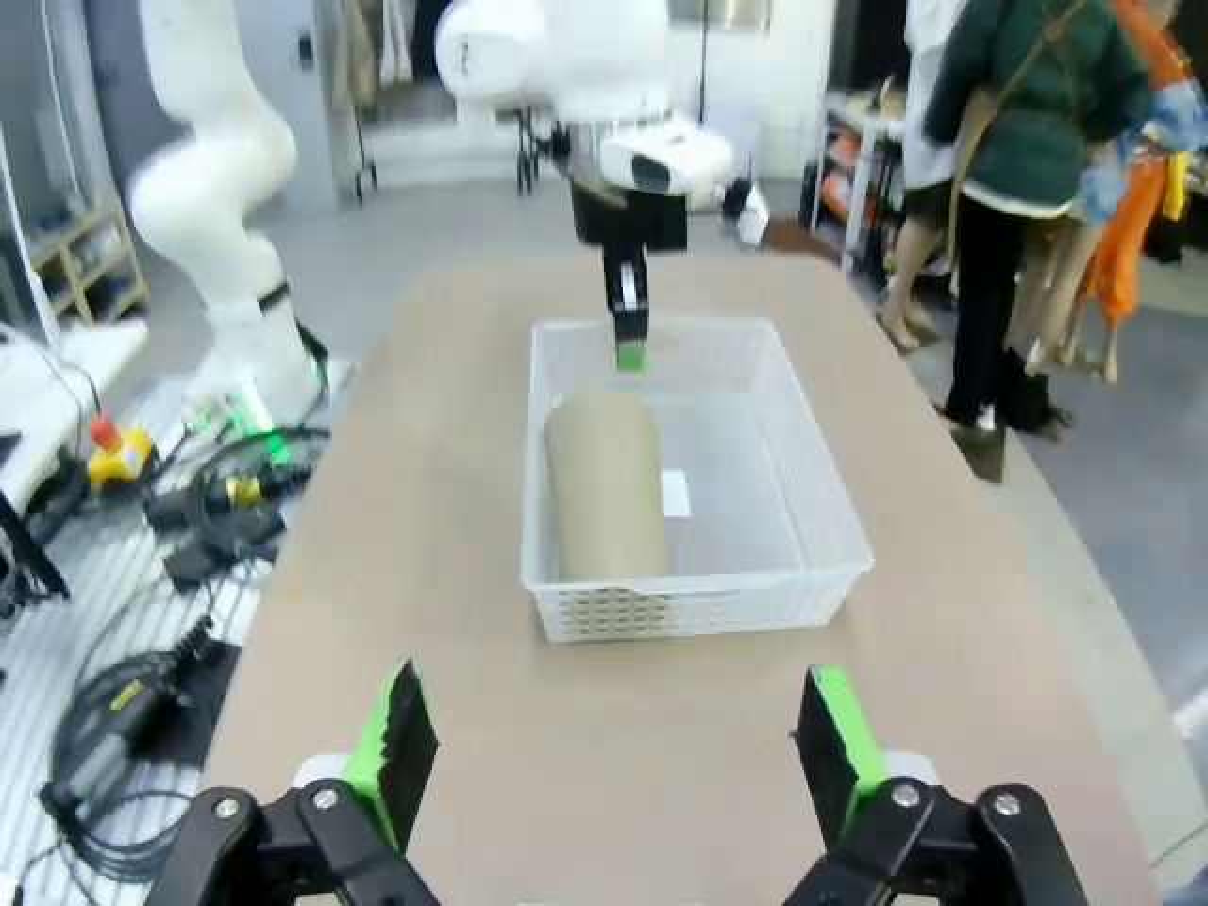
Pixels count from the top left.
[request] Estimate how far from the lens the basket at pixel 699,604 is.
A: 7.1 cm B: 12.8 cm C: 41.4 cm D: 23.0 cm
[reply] C
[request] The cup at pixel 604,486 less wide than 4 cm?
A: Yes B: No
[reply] B
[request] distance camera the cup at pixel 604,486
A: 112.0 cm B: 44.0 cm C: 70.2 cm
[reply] B
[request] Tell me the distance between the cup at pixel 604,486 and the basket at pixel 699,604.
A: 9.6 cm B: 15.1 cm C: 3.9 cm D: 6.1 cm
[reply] A
